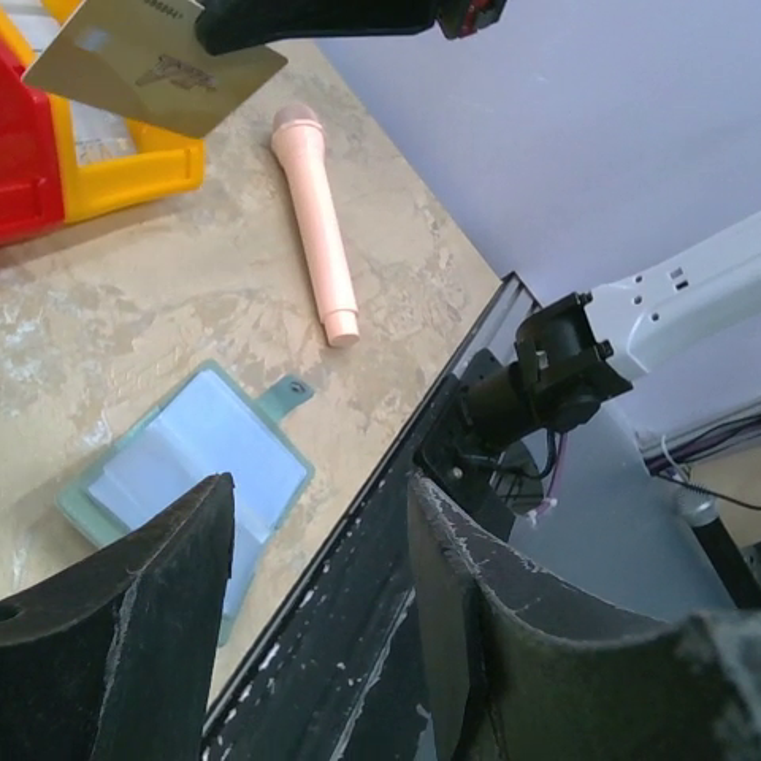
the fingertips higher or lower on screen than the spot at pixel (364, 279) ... Lower
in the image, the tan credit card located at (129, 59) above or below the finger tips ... Above
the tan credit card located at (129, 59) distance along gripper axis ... 5.1 in
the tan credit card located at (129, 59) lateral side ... Left
